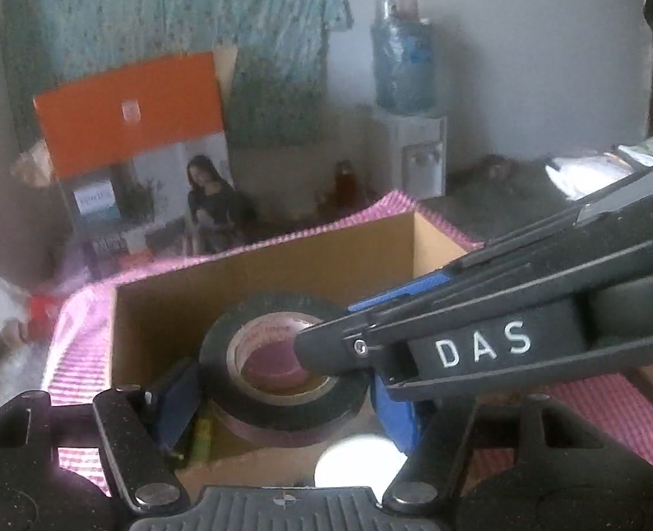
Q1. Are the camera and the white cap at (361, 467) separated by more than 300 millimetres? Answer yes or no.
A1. No.

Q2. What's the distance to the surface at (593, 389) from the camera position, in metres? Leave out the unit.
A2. 0.327

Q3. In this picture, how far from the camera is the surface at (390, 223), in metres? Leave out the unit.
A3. 0.406

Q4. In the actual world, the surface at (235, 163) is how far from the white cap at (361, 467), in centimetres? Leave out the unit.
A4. 151.7

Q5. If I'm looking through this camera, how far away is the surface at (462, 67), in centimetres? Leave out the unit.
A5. 165.0

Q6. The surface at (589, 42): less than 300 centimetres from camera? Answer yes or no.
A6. Yes.

